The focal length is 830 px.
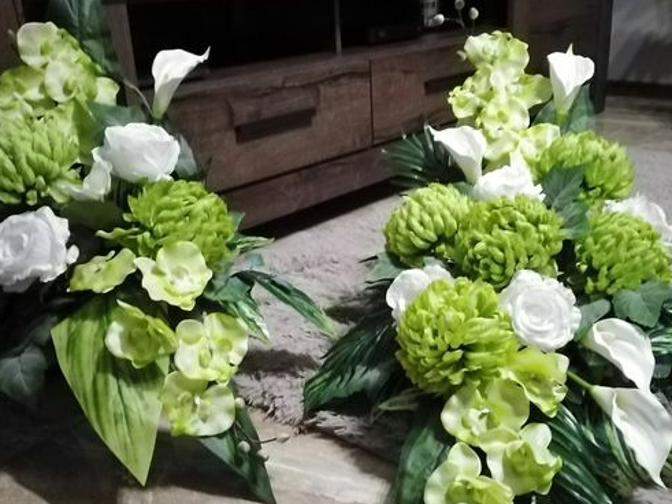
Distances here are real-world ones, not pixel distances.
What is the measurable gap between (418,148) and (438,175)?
45 mm

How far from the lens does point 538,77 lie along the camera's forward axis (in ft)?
3.36

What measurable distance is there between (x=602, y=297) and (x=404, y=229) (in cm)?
22

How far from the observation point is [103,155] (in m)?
0.82

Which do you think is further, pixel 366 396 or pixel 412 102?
pixel 412 102

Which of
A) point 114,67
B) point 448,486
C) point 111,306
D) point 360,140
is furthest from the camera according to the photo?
point 360,140

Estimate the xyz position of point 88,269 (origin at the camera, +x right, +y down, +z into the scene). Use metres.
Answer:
(-0.23, 0.02, 0.79)

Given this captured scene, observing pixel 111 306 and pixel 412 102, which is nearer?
pixel 111 306

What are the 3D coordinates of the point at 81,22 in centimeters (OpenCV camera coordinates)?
(-27, -25, 93)

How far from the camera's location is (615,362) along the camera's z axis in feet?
2.48

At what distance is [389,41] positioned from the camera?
182 centimetres

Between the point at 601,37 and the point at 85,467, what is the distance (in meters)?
2.06

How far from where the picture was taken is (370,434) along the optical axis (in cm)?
88

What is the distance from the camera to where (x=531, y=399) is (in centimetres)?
72

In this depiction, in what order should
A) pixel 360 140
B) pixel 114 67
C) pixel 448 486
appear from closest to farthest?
1. pixel 448 486
2. pixel 114 67
3. pixel 360 140

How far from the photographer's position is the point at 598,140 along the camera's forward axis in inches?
36.3

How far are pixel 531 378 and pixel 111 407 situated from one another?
1.23ft

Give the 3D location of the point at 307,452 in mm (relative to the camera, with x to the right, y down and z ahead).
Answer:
(-30, 212, 873)

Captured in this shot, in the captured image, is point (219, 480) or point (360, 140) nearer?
point (219, 480)

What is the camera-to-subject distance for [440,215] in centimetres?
86

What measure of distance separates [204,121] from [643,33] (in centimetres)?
197

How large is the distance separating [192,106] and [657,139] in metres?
1.41

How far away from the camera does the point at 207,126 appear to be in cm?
136
